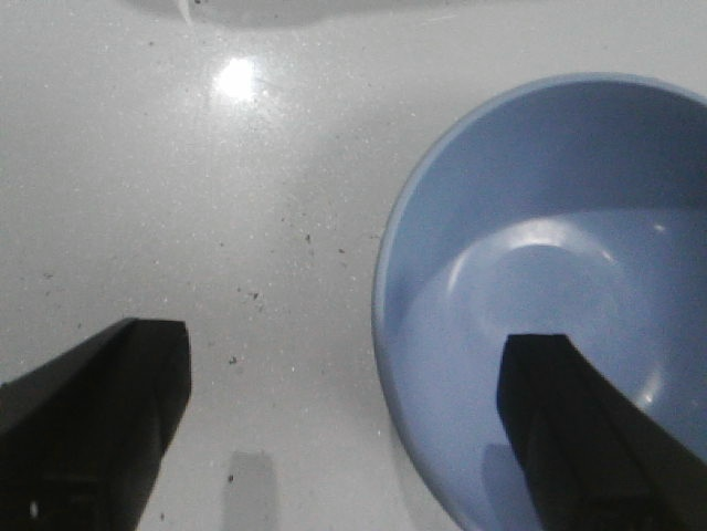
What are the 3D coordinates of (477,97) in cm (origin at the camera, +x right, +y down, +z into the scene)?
(4.9, -5.7, 21.8)

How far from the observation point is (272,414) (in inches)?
7.43

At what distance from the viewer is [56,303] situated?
0.192m

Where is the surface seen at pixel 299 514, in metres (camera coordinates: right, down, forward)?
(-0.018, 0.091, 0.182)

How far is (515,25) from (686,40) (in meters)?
0.073

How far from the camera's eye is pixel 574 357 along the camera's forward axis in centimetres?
9.8

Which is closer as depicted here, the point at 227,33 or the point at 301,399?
the point at 301,399

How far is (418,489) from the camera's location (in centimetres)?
18.7

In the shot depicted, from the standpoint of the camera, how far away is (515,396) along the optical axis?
0.320 feet

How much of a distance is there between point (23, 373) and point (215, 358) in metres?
0.064

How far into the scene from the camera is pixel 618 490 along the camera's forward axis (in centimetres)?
7.0

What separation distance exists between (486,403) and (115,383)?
13.3 centimetres

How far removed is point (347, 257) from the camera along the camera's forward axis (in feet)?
0.662

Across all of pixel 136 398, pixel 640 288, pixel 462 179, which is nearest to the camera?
pixel 136 398

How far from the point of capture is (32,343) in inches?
7.42

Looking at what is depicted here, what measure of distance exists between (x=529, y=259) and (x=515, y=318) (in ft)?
0.076

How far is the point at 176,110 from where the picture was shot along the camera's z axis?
20.9 cm

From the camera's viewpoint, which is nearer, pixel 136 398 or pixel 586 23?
pixel 136 398

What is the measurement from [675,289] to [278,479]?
15.1 centimetres

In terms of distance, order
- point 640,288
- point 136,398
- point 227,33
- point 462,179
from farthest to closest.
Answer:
point 227,33, point 640,288, point 462,179, point 136,398

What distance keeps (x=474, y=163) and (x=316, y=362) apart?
8.8cm

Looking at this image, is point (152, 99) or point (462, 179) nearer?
point (462, 179)

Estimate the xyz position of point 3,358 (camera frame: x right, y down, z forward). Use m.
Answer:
(-0.120, 0.040, 0.187)
